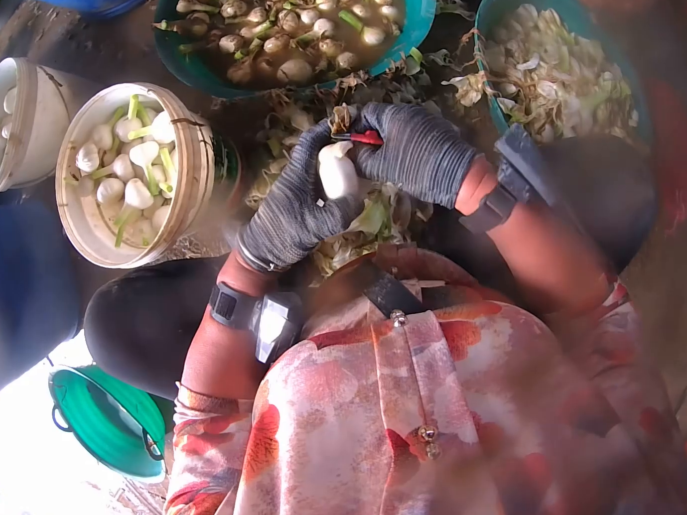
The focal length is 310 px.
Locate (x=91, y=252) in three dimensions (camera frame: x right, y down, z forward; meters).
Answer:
(-0.401, -0.011, 0.368)

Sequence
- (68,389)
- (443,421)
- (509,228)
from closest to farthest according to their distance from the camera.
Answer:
(443,421) < (509,228) < (68,389)

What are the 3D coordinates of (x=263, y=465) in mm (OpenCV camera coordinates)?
(-49, 133, 158)

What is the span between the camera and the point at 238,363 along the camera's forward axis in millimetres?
268

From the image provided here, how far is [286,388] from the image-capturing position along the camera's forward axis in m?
0.198

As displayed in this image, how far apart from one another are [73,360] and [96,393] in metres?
0.192

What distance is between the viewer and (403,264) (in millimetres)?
324

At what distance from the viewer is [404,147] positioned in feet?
0.781

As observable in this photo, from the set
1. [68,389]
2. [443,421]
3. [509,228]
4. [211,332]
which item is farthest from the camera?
[68,389]

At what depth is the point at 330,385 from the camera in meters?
0.188

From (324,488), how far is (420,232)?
0.533 metres

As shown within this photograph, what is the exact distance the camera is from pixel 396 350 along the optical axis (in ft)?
0.643

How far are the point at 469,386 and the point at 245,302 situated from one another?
0.204 m

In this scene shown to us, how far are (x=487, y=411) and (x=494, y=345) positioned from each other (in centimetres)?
4.9

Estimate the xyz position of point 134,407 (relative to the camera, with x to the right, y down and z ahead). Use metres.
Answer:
(-0.623, 0.451, 0.682)

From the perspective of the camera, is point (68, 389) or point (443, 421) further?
point (68, 389)

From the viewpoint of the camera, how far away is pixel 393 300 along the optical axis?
26.1 centimetres

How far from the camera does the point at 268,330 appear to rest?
0.262 meters

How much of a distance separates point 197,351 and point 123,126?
1.305 ft

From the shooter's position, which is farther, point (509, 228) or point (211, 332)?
point (211, 332)

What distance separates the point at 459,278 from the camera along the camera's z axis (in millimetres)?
330

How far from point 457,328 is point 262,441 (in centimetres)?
15.5
